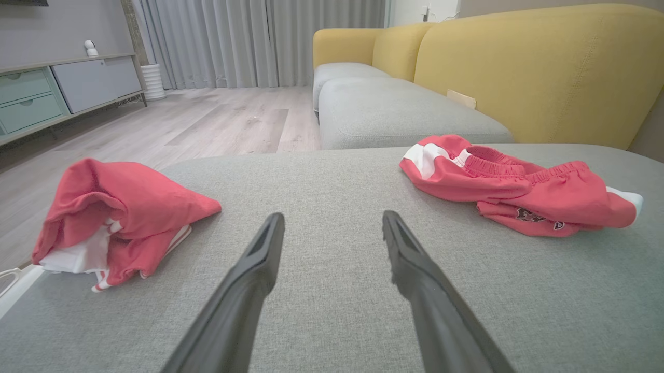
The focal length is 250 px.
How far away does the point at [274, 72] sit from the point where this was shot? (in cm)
352.8 centimeters
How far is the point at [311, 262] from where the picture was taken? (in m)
0.249 meters
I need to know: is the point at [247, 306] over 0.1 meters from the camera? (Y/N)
N
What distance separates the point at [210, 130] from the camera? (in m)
1.849 meters
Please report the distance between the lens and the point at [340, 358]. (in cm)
18.4 centimeters
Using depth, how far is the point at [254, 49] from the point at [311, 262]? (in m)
3.851 meters
